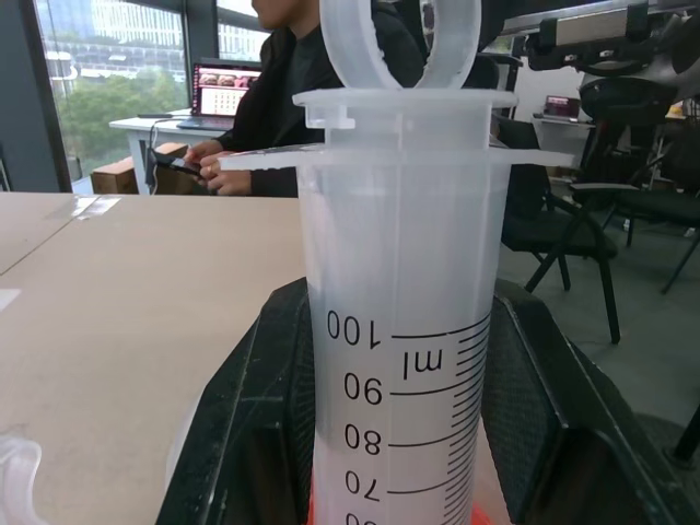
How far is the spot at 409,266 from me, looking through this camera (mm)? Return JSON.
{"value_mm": 67}

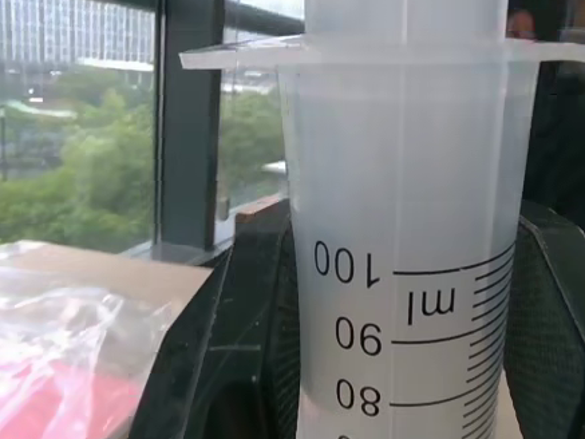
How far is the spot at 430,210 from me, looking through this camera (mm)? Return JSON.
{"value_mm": 66}

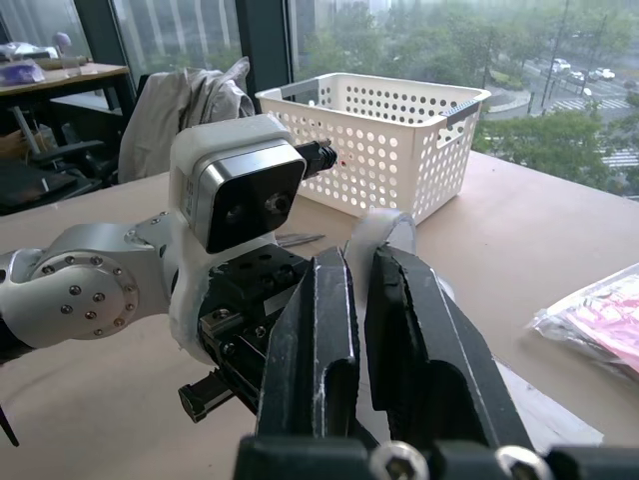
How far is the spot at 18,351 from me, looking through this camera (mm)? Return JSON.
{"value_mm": 202}

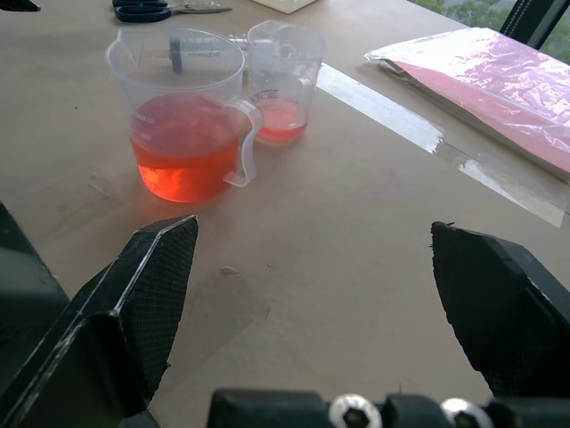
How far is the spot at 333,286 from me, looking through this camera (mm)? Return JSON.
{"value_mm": 239}

